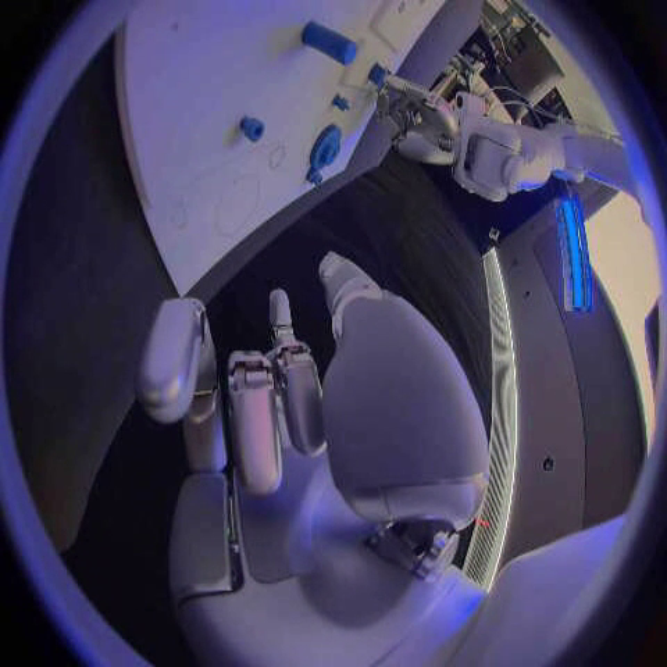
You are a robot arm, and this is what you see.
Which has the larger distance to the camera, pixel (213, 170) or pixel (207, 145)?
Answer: pixel (213, 170)
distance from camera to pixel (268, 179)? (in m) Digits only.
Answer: 0.188
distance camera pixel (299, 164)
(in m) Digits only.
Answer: 0.218
